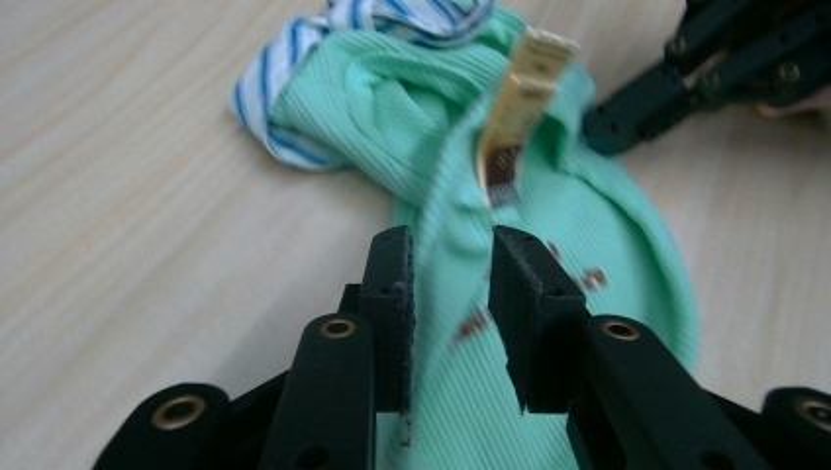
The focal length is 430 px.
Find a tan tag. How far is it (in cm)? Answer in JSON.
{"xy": [514, 126], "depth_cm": 14.7}
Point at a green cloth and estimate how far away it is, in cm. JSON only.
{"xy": [608, 255], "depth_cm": 18.2}
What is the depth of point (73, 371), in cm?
13.8
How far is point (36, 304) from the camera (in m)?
0.14
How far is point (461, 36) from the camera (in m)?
0.17
